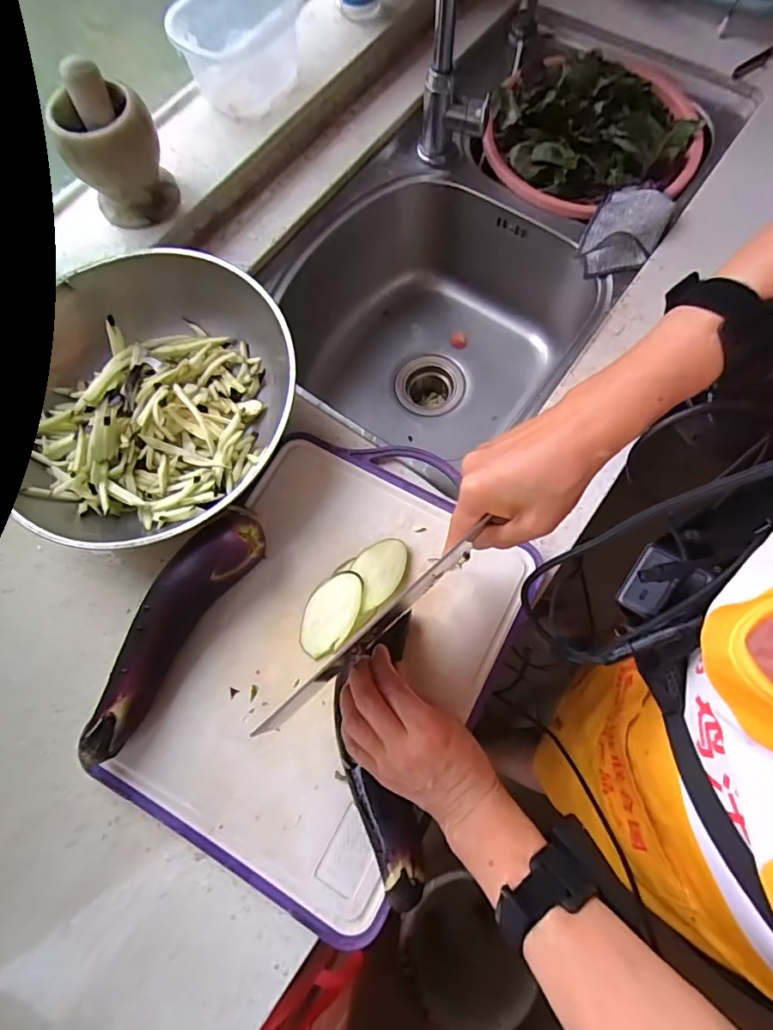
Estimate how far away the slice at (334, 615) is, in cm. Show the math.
Edges: (352, 571), (309, 657)
Real span ~ 9.0 cm
Span in the image = sqrt((352 - 309)**2 + (657 - 571)**2) = 96 px
Focal length ~ 490 px
Distance from the camera = focal length * real span / span in the image = 490 * 9.0 / 96 = 45.9 cm
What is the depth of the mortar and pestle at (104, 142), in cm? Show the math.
Edges: (60, 63), (165, 220)
Real span ~ 20.6 cm
Span in the image = sqrt((165 - 60)**2 + (220 - 63)**2) = 189 px
Distance from the camera = focal length * real span / span in the image = 490 * 20.6 / 189 = 53.4 cm
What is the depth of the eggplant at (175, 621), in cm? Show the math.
Edges: (253, 518), (78, 757)
Real span ~ 26.7 cm
Span in the image = sqrt((253 - 78)**2 + (757 - 518)**2) = 296 px
Distance from the camera = focal length * real span / span in the image = 490 * 26.7 / 296 = 44.2 cm
